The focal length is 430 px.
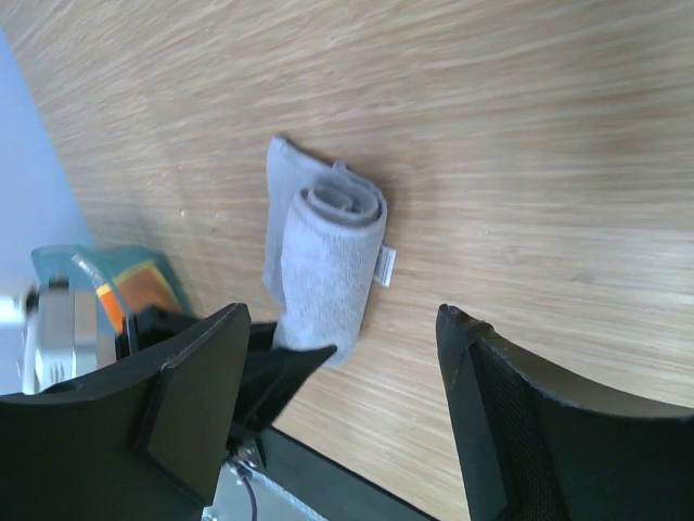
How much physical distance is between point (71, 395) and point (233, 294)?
1.250 ft

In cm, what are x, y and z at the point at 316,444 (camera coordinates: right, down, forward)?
(-3.5, 19.6, 45.1)

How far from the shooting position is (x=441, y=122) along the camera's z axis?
0.215 m

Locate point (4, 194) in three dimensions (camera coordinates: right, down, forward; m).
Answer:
(-0.518, -0.098, 0.633)

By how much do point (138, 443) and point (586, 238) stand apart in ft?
0.630

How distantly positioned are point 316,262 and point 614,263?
14.9cm

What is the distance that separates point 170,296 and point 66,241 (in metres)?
0.323

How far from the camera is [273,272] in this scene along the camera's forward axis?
0.365 metres

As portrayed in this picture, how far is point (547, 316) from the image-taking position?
0.721 feet

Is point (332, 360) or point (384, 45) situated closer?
point (384, 45)

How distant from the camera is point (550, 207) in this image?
19.7 cm

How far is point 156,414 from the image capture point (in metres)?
0.078

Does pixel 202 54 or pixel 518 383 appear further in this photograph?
pixel 202 54

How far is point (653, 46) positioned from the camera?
151mm

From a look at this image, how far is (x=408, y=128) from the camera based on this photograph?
22.9 cm

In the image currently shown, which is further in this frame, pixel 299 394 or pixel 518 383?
pixel 299 394

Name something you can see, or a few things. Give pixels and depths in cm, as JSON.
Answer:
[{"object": "small white tag", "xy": [387, 266], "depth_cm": 28.0}]

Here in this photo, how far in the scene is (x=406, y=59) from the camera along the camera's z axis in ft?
0.703
